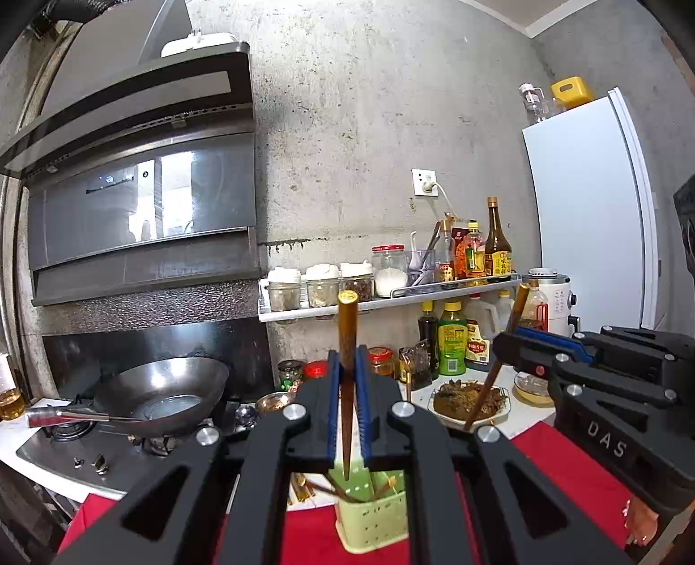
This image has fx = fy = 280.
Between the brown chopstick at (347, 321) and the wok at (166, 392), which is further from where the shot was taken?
the wok

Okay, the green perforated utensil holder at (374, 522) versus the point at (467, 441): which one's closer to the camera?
the point at (467, 441)

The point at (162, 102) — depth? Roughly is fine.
around 430 mm

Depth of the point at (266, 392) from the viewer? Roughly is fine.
around 747 mm

